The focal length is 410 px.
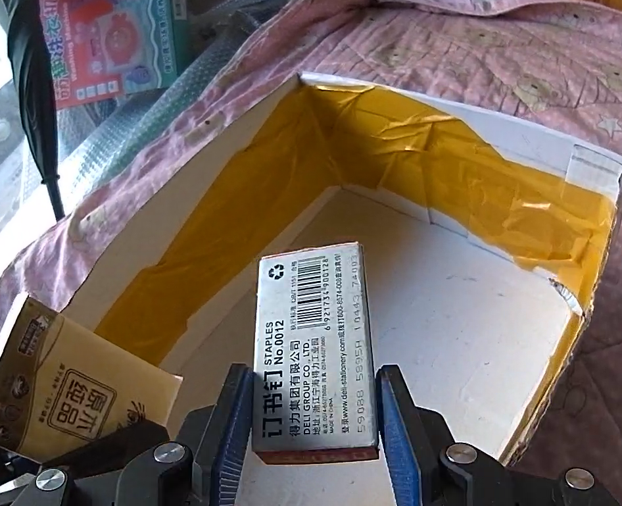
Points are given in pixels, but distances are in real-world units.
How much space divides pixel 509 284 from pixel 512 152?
0.334ft

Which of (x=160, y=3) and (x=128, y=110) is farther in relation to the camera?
(x=128, y=110)

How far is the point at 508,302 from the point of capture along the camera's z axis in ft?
0.82

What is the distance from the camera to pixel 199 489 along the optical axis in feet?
0.23

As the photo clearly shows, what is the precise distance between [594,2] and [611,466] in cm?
54.8

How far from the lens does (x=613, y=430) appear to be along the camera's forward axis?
0.583 ft

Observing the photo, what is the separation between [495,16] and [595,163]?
0.43 meters

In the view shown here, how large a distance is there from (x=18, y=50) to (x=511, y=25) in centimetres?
72.6

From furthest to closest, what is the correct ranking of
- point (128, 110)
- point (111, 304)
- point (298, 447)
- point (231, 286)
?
point (128, 110)
point (231, 286)
point (111, 304)
point (298, 447)

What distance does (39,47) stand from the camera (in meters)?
0.46

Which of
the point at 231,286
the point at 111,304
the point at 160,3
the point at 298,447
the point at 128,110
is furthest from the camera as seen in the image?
the point at 128,110

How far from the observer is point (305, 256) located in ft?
0.46

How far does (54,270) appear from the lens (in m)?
0.39

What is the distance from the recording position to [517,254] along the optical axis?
253 mm

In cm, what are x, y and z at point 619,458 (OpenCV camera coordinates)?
(18.6, 12.0, 16.6)

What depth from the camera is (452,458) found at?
73mm

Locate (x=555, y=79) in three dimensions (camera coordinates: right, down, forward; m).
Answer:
(0.267, -0.193, 0.357)

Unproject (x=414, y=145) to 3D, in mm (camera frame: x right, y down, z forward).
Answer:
(65, -68, 245)

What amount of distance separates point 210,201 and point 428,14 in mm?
470

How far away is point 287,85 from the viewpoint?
26.6 centimetres

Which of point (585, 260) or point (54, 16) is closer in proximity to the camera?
point (585, 260)

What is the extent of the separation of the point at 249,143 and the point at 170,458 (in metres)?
0.23

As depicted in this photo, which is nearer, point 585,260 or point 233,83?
point 585,260
